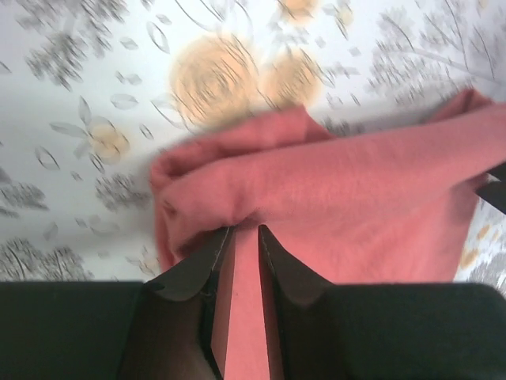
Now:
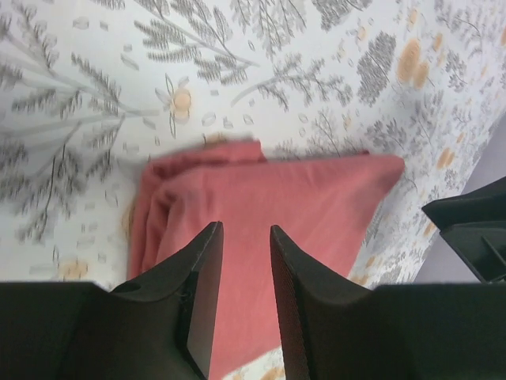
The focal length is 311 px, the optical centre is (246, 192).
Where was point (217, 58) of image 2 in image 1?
out of view
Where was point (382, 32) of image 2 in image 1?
out of view
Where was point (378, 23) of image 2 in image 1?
out of view
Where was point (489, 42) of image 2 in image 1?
out of view
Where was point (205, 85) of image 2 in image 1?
out of view
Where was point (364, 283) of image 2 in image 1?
[472, 262]
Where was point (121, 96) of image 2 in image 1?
out of view
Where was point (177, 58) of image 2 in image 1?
out of view
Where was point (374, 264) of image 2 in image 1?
[487, 238]
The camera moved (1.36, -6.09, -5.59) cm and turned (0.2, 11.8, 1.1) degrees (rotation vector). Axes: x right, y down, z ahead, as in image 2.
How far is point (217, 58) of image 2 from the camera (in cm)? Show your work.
In image 1: out of view, so can't triangulate
Depth ≈ 17.1 cm
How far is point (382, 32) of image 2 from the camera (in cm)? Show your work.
In image 1: out of view, so can't triangulate
Depth ≈ 26.0 cm
